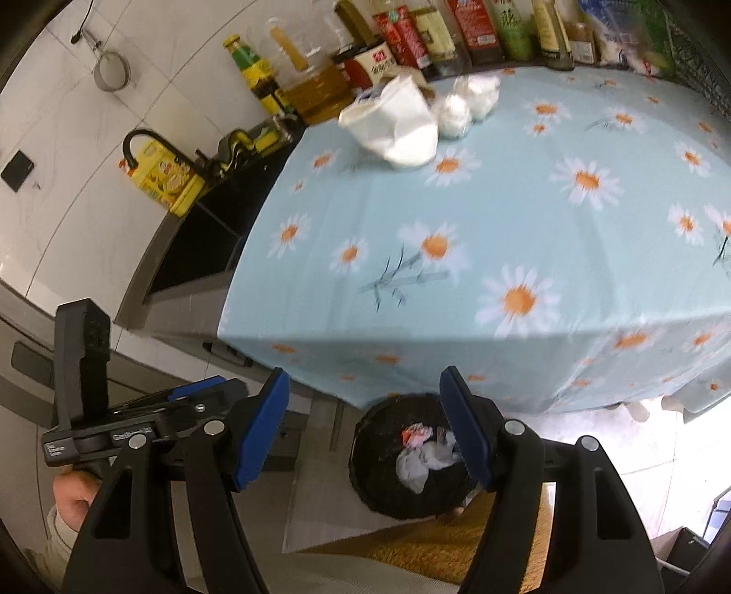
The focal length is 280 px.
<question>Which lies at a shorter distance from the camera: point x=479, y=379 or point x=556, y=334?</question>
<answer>point x=556, y=334</answer>
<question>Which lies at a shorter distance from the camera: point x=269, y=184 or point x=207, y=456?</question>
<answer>point x=207, y=456</answer>
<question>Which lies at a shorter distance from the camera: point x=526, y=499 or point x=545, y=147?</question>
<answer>point x=526, y=499</answer>
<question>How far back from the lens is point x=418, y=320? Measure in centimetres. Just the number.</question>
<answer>18.3</answer>
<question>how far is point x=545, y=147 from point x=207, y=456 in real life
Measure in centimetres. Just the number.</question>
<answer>31.3</answer>
